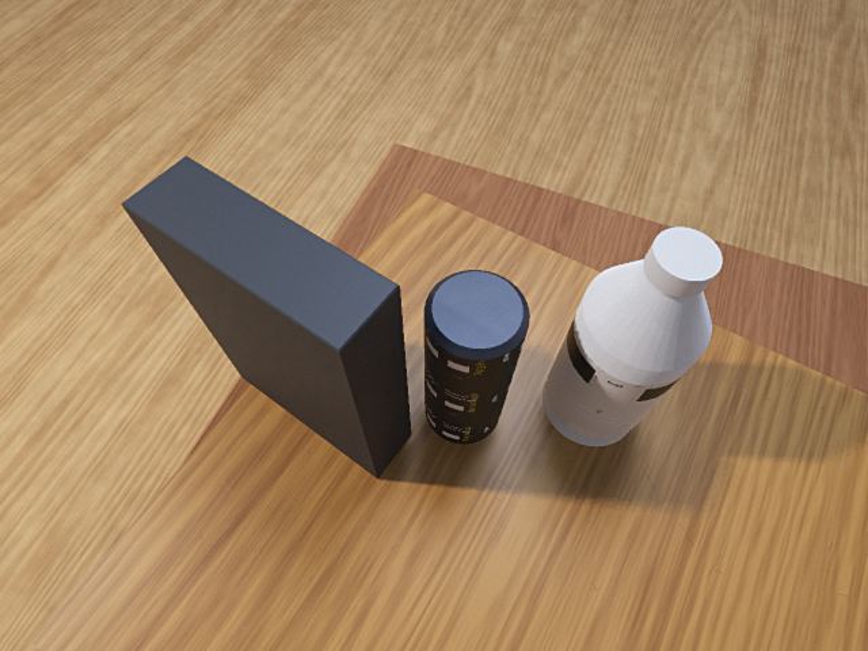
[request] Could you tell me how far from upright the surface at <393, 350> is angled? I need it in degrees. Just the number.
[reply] 0
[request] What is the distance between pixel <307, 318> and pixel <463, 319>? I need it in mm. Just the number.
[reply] 84
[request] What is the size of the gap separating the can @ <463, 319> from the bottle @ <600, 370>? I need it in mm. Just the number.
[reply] 31
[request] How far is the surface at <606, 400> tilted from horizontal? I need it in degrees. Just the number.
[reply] 90
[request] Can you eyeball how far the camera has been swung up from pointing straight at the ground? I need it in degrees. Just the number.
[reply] 30
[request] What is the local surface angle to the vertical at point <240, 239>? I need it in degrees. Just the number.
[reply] 90
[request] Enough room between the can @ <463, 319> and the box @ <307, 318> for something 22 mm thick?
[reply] no
